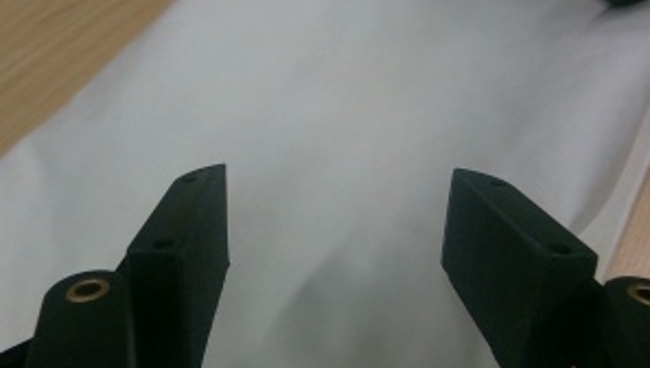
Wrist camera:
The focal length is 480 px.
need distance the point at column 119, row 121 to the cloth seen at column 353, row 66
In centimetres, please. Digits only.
9.1
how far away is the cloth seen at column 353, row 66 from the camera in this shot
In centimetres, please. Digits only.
17.8
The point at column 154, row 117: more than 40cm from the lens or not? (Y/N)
N
